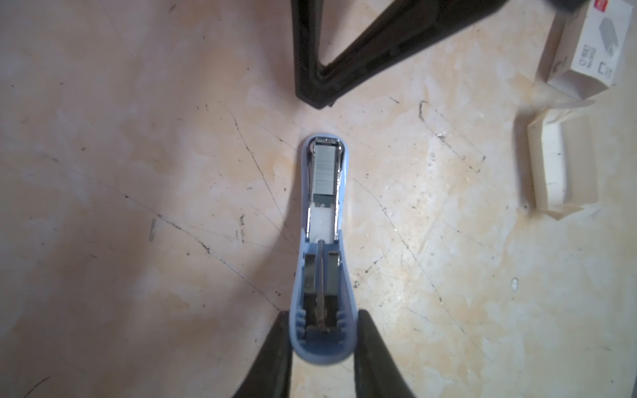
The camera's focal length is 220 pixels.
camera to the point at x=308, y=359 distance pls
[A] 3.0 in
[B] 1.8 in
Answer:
A
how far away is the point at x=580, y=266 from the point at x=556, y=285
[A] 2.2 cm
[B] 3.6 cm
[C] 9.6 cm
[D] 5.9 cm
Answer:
A
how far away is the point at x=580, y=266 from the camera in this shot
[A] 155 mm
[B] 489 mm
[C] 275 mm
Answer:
A
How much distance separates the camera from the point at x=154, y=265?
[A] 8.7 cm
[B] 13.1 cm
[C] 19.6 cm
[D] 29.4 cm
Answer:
B
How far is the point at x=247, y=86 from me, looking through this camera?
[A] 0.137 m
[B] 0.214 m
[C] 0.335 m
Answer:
A
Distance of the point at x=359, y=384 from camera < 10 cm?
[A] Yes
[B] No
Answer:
A
